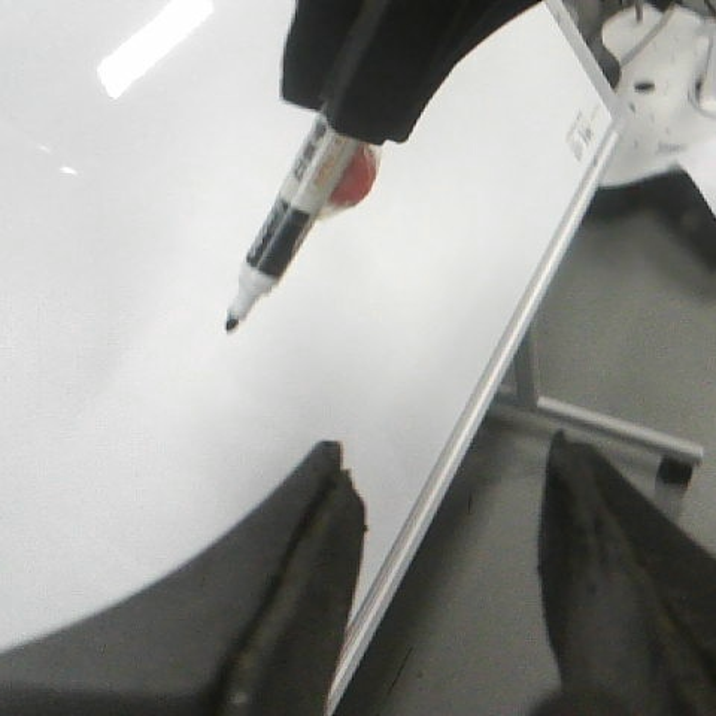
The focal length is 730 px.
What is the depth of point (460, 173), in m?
0.554
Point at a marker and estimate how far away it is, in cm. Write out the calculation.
Location: (325, 155)
Endpoints: (267, 219), (305, 238)
Apparent size = √((305 − 267)² + (238 − 219)²) = 42 px
Actual size ≈ 1.3 cm
Depth = focal length × actual size ÷ apparent size = 730 × 1.3 ÷ 42 = 22.6 cm
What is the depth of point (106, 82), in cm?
37.3
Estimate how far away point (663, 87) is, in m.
1.950
